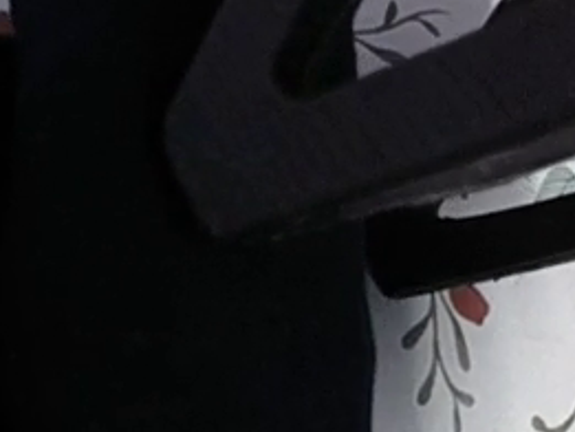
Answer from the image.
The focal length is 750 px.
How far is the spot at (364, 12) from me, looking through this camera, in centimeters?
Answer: ~14.4 centimeters
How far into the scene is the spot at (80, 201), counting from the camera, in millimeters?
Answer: ~79 millimeters
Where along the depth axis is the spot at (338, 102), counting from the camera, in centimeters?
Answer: ~6.5 centimeters
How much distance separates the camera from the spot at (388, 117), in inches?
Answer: ~2.5 inches
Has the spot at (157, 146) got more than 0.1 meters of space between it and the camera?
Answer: no
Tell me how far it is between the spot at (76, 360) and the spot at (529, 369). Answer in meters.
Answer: ~0.100 meters
